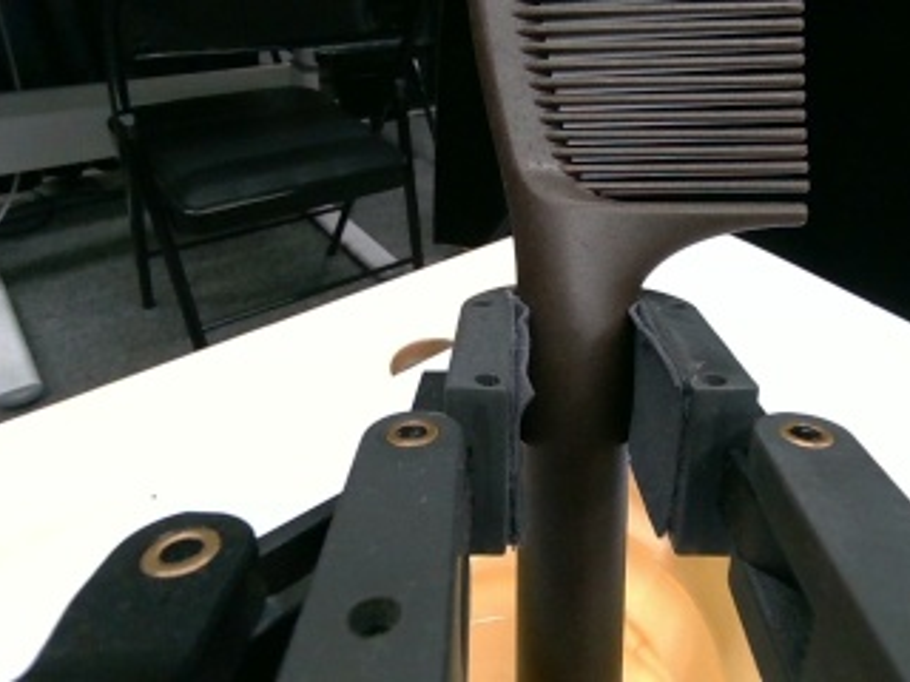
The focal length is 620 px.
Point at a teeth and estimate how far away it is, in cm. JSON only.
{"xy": [666, 78], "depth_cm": 10.0}
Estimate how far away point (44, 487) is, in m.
0.259
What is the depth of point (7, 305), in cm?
125.0
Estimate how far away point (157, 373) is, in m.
0.317
